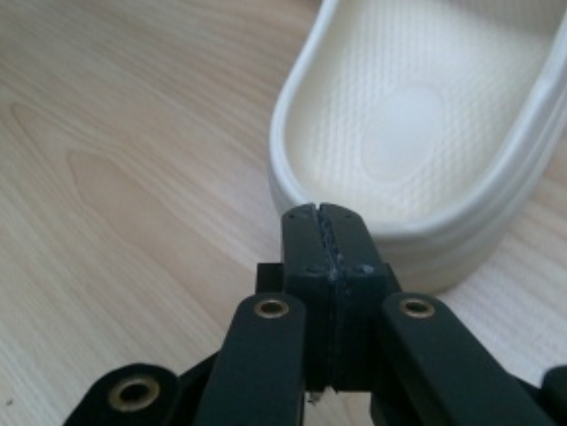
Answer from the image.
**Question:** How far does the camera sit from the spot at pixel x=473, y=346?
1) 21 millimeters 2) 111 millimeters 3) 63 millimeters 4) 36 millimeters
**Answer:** 3) 63 millimeters

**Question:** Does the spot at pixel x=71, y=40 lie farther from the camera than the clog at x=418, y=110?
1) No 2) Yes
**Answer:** 2) Yes

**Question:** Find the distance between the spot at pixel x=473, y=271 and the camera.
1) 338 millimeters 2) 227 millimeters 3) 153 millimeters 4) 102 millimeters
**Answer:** 3) 153 millimeters

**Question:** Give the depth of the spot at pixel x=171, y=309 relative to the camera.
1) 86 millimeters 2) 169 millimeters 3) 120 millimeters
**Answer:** 2) 169 millimeters

